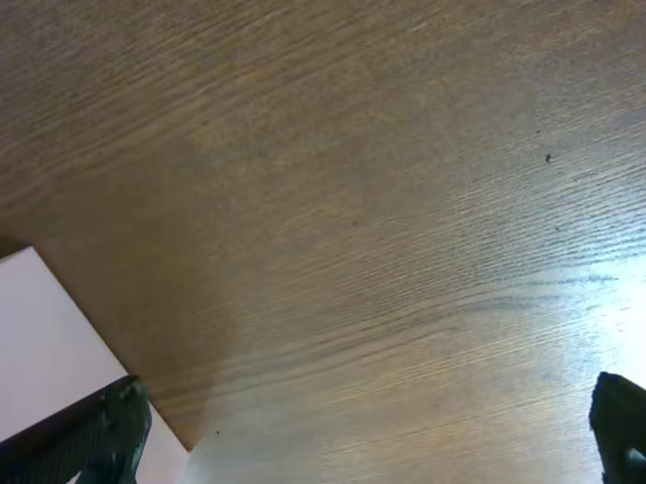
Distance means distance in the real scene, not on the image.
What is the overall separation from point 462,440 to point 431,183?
189 millimetres

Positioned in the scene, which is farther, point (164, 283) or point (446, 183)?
point (164, 283)

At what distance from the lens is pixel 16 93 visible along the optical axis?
25.2 centimetres

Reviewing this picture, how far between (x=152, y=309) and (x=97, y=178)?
0.090 meters

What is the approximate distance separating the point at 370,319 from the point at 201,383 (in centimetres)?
13.2

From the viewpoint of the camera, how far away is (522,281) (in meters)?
0.250

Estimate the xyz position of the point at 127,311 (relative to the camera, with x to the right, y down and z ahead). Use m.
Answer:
(-0.128, 0.046, 0.299)

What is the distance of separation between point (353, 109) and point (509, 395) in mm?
211

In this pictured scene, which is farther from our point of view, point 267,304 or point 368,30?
point 267,304

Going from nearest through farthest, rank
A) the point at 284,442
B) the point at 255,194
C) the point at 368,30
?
1. the point at 368,30
2. the point at 255,194
3. the point at 284,442

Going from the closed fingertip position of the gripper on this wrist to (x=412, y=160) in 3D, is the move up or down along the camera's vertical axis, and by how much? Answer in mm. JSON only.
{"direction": "up", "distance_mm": 79}

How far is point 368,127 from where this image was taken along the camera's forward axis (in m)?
0.231

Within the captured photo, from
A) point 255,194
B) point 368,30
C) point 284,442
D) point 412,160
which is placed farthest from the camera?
point 284,442

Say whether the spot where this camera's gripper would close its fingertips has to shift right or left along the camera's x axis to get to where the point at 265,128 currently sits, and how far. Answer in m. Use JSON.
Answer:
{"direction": "left", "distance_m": 0.038}

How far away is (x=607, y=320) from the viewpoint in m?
0.251

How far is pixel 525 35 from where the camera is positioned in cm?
20.2

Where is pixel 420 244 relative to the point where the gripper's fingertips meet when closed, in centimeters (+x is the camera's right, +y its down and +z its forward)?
(4.9, -3.3, 15.6)

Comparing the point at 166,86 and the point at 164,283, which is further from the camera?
the point at 164,283

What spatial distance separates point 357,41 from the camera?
216mm

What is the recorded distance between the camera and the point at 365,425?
30.9 centimetres

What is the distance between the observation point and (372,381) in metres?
0.293

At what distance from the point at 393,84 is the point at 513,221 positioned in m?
0.100

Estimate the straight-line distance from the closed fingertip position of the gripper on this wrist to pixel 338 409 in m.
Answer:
0.227

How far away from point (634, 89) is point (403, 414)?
24.1 cm

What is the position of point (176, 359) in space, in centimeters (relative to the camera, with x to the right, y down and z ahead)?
(-10.0, 8.1, 30.9)

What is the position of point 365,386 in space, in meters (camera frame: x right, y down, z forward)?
(0.029, 0.098, 0.295)

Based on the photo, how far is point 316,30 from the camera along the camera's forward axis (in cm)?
21.7
